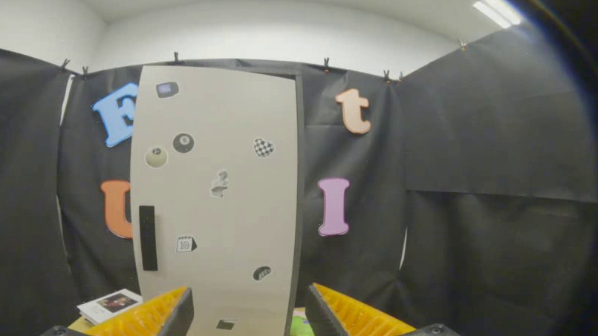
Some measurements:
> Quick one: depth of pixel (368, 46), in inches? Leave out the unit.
54.0
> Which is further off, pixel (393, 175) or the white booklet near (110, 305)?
pixel (393, 175)
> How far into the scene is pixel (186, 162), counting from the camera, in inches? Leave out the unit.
17.0
